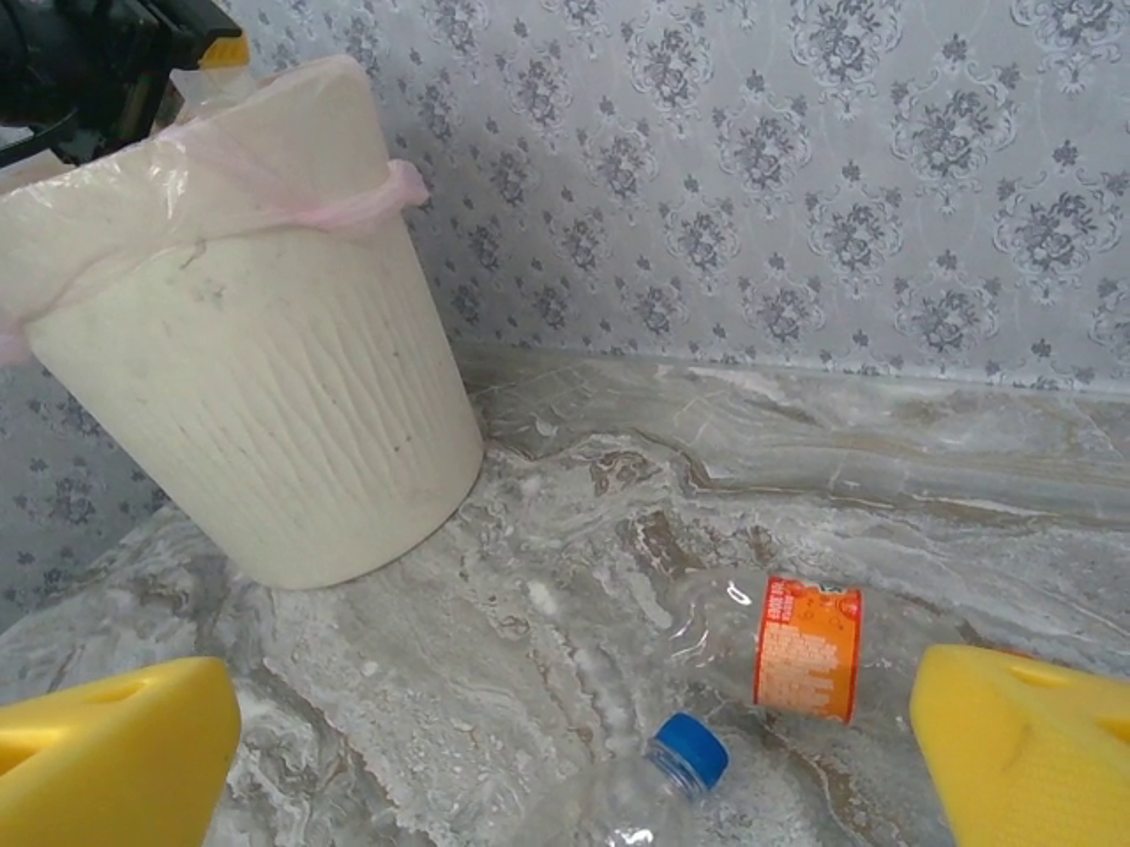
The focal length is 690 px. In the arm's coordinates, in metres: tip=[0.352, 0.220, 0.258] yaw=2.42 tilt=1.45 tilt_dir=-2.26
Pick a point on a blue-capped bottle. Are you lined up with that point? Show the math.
Blue-capped bottle: pixel (638, 802)
Going straight down, the gripper lands: below the picture
Offset right in the picture ~ -0.035 m
Offset up in the picture ~ 0.111 m
Picture right, in the arm's axes = (cos(yaw), sin(yaw)) = (cos(2.42), sin(2.42)) = (-0.751, 0.661)
Picture up, in the arm's axes = (-sin(yaw), cos(yaw)) = (-0.661, -0.751)
Move = offset right * picture right + offset up * picture up = -0.035 * (-0.751, 0.661) + 0.111 * (-0.661, -0.751) = (-0.047, -0.106) m
Goal = tip + move = (0.352, 0.220) + (-0.047, -0.106) = (0.305, 0.114) m
Distance to move = sqrt((-0.047)**2 + (-0.106)**2) = 0.116 m
Lined up (within 0.02 m)? 0.116 >= 0.02, so no
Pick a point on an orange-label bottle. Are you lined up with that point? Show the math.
Orange-label bottle: pixel (806, 666)
Going straight down, the gripper lands: below the picture
Offset right in the picture ~ 0.051 m
Offset up in the picture ~ 0.131 m
Picture right, in the arm's axes = (cos(yaw), sin(yaw)) = (cos(2.42), sin(2.42)) = (-0.751, 0.661)
Picture up, in the arm's axes = (-sin(yaw), cos(yaw)) = (-0.661, -0.751)
Move = offset right * picture right + offset up * picture up = 0.051 * (-0.751, 0.661) + 0.131 * (-0.661, -0.751) = (-0.125, -0.065) m
Goal = tip + move = (0.352, 0.220) + (-0.125, -0.065) = (0.227, 0.155) m
Distance to move = sqrt((-0.125)**2 + (-0.065)**2) = 0.141 m
Lined up (within 0.02 m)? 0.141 >= 0.02, so no
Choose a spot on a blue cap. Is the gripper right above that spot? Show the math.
Blue cap: pixel (684, 736)
Going straight down, the gripper lands: below the picture
Offset right in the picture ~ -0.005 m
Offset up in the picture ~ 0.110 m
Picture right, in the arm's axes = (cos(yaw), sin(yaw)) = (cos(2.42), sin(2.42)) = (-0.751, 0.661)
Picture up, in the arm's axes = (-sin(yaw), cos(yaw)) = (-0.661, -0.751)
Move = offset right * picture right + offset up * picture up = -0.005 * (-0.751, 0.661) + 0.110 * (-0.661, -0.751) = (-0.069, -0.086) m
Goal = tip + move = (0.352, 0.220) + (-0.069, -0.086) = (0.283, 0.134) m
Distance to move = sqrt((-0.069)**2 + (-0.086)**2) = 0.110 m
Lined up (within 0.02 m)? 0.110 >= 0.02, so no
